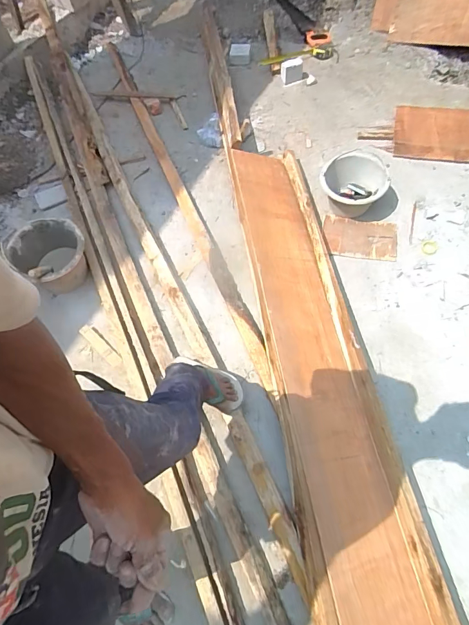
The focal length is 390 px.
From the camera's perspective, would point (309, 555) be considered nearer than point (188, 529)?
Yes

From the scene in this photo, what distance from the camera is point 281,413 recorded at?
4.082 feet

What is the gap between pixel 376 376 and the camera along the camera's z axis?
139.2cm

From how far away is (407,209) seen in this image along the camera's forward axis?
5.593 feet

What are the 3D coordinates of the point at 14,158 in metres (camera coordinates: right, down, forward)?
(-1.225, -0.855, 2.147)

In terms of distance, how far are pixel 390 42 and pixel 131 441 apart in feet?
8.58

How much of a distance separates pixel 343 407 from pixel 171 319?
0.72m

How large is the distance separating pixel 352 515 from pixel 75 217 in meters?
1.66

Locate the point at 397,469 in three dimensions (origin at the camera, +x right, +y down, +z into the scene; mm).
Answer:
(489, 469, 1154)

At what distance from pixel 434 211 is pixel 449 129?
1.637ft

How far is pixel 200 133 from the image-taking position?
198.7 cm

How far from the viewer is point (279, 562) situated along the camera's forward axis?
1.15 m

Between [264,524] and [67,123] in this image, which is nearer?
[264,524]

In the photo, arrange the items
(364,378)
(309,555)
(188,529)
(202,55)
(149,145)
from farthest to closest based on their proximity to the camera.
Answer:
(202,55) > (149,145) > (364,378) > (188,529) > (309,555)

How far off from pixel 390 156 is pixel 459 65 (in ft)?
2.91

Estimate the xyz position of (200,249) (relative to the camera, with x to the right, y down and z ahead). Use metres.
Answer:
(-0.148, -0.278, 1.689)

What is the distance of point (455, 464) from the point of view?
1271mm

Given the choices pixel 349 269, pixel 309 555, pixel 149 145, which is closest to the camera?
pixel 309 555

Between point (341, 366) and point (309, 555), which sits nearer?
point (309, 555)

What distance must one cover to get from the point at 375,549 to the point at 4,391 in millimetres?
1091

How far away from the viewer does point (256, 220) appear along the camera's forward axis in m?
1.56

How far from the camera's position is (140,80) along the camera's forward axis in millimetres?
2351

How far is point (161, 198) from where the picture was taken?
5.959 ft
